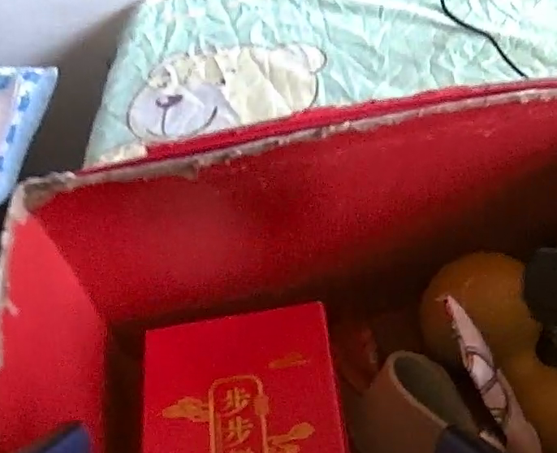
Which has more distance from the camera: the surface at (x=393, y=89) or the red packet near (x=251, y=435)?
The surface at (x=393, y=89), it's more distant.
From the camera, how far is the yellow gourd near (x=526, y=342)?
The yellow gourd near (x=526, y=342) sits about 23.6 cm away.
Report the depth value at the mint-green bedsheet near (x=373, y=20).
It's about 49.3 cm away.
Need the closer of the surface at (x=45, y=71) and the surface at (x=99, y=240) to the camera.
The nearer one is the surface at (x=99, y=240).
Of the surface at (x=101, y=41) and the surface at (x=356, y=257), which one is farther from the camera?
The surface at (x=101, y=41) is the farther one.
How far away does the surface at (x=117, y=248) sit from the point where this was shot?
Maybe 23.3 cm.
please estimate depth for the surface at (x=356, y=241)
The camera is 25.0 cm from the surface at (x=356, y=241).
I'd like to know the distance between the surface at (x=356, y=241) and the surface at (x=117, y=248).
Looks like 9.7 cm.
